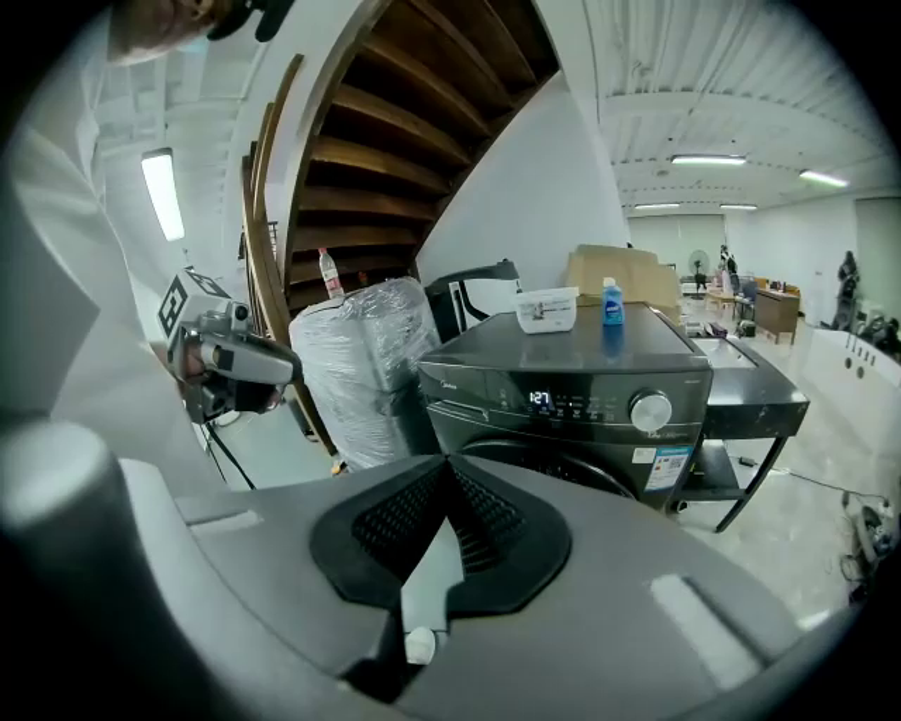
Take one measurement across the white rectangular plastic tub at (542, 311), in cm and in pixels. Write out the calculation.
Real size ≈ 14.3 cm
Opposite edges: (517, 312), (576, 308)
Size in pixels = √((576 - 517)² + (312 - 308)²) = 59 px
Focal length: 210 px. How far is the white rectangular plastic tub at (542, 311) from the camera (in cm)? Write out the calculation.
Distance from the camera = focal length · real size / size in pixels = 210 · 14.3 / 59 = 50.9 cm
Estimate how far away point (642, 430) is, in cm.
24.8
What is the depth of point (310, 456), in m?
1.460
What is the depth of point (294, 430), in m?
1.856
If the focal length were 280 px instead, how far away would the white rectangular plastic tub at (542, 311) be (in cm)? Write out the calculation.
Distance from the camera = focal length · real size / size in pixels = 280 · 14.3 / 59 = 67.9 cm
